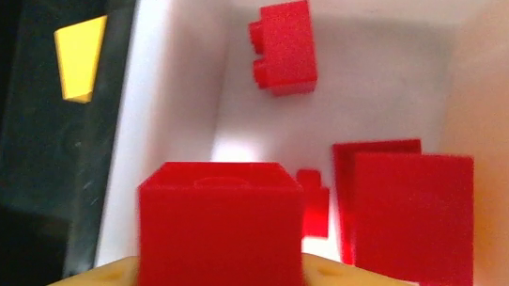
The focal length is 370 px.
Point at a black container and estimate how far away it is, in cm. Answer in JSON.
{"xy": [6, 94], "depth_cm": 20.2}
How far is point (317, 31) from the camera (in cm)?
16.7
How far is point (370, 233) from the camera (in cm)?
11.0
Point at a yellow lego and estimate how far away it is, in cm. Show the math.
Pixel: (81, 56)
Edges: (67, 99), (81, 22)
Span in the image = √((81 − 67)² + (99 − 22)²) = 78 px
True span ≈ 3.4 cm
Distance = focal length × true span ÷ span in the image = 370 × 3.4 ÷ 78 = 16.1 cm
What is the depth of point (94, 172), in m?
0.107
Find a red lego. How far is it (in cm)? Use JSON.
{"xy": [220, 254], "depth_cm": 6.8}
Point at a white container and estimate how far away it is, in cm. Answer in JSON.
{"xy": [184, 75], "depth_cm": 12.1}
